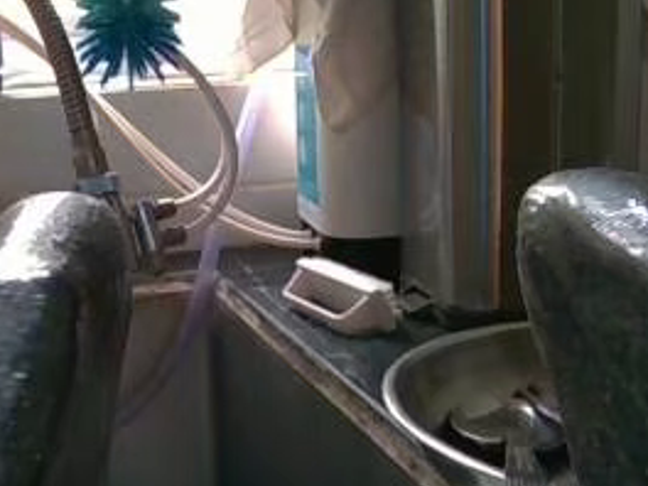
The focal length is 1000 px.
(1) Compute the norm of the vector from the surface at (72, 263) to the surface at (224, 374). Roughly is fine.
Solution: About 552 mm.
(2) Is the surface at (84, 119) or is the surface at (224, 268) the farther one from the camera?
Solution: The surface at (224, 268) is the farther one.
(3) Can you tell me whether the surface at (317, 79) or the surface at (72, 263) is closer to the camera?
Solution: The surface at (72, 263) is in front.
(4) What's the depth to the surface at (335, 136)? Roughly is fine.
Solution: Approximately 597 mm.
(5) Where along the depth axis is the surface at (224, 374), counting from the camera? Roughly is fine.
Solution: 621 mm, roughly.
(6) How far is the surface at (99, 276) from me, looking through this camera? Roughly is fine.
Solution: Estimated at 81 mm.
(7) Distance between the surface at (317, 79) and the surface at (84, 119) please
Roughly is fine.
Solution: Roughly 157 mm.
